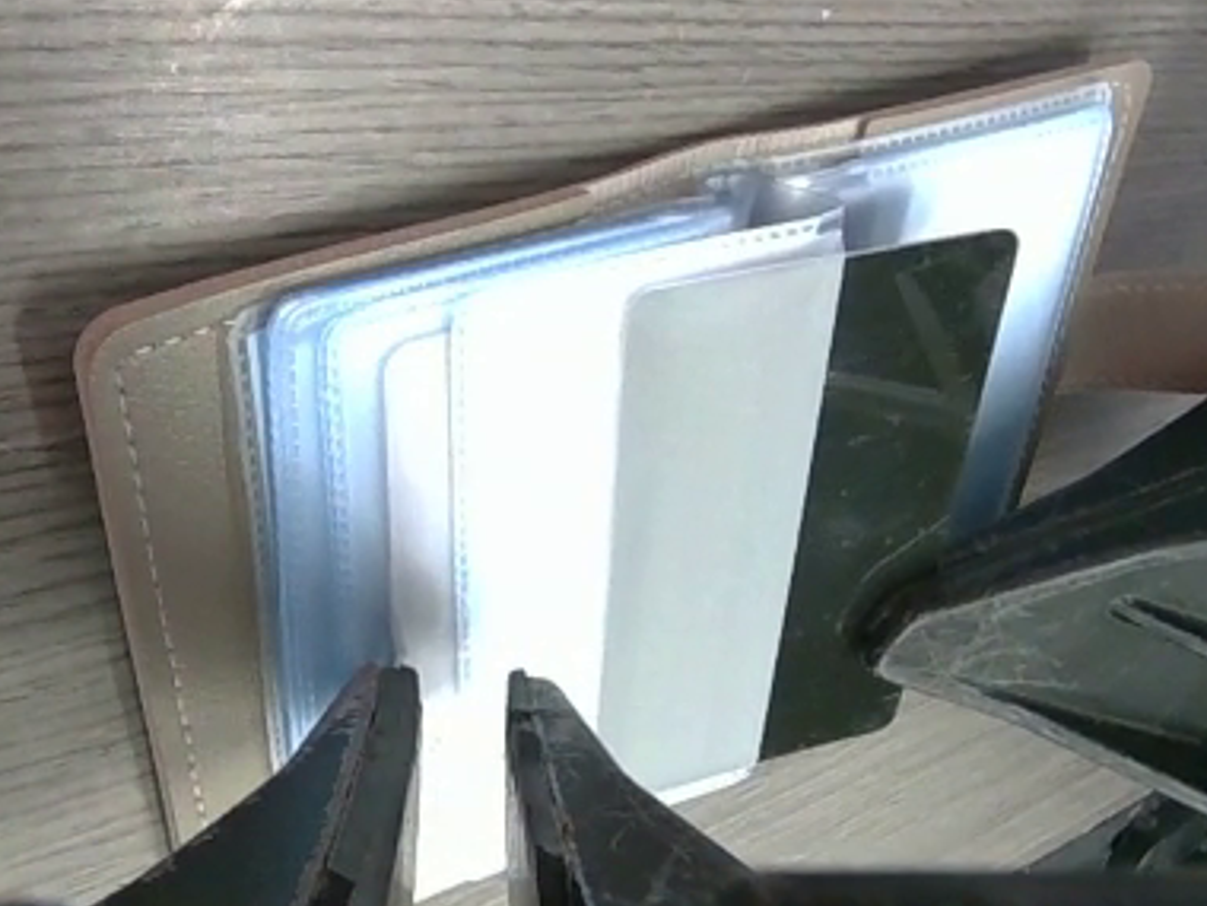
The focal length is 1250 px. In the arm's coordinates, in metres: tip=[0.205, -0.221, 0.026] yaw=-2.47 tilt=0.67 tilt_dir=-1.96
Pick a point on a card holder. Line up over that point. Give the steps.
Card holder: at (179, 567)
Going straight down, the gripper lands at: (432, 673)
Gap right in the image ≈ -0.028 m
Gap up in the image ≈ 0.022 m
Image right, in the arm's axes = (cos(yaw), sin(yaw)) = (cos(-2.47), sin(-2.47)) = (-0.783, -0.622)
Image up, in the arm's axes = (-sin(yaw), cos(yaw)) = (0.622, -0.783)
Move = gap right × image right + gap up × image up = -0.028 × (-0.783, -0.622) + 0.022 × (0.622, -0.783) = (0.036, 0.000) m
New position = tip + move = (0.205, -0.221) + (0.036, 0.000) = (0.241, -0.221) m
Length of the move = √(0.036² + 0.000²) = 0.036 m
Lined up before the move (within 0.02 m)? 0.036 ≥ 0.02, so no
